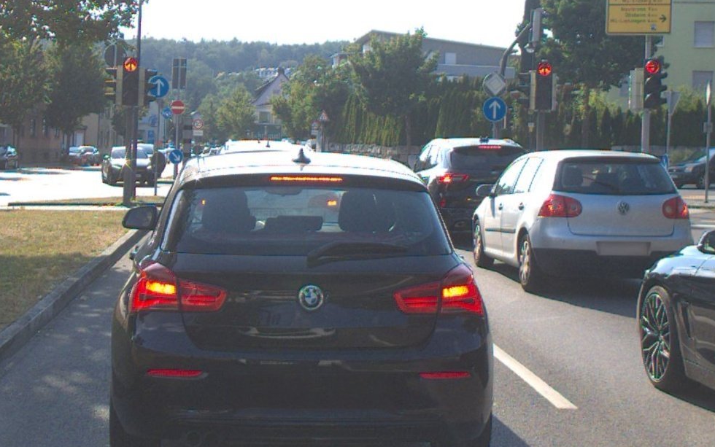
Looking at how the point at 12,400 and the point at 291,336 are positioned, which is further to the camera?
the point at 12,400

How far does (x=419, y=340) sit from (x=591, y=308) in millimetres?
6813

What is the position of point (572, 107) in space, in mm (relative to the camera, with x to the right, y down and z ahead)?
(11392, -5924, 63762)

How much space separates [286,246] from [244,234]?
0.98 ft

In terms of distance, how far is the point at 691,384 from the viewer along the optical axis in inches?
302

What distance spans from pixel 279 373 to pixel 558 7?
165ft

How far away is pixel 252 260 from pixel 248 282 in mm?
207

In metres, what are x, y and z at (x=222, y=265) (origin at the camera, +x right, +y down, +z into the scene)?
(-0.57, 0.17, 4.99)

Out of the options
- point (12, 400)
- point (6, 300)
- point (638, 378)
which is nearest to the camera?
point (12, 400)

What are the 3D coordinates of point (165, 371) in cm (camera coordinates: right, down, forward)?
(-79, 58, 484)

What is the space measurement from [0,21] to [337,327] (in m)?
11.6

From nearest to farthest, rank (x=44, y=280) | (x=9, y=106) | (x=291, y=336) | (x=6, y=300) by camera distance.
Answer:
(x=291, y=336), (x=6, y=300), (x=44, y=280), (x=9, y=106)

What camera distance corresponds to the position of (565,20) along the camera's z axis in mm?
53673

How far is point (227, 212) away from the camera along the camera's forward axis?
20.4ft

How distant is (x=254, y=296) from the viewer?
4.90 meters

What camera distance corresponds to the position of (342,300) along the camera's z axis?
4939 mm

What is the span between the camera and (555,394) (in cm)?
748

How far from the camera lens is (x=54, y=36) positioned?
56.9 ft

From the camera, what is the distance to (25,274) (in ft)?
39.6

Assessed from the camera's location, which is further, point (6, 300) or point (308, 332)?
point (6, 300)

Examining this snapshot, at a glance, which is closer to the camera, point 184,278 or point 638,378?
point 184,278

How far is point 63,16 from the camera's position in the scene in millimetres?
16050

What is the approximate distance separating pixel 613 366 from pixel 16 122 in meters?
71.9
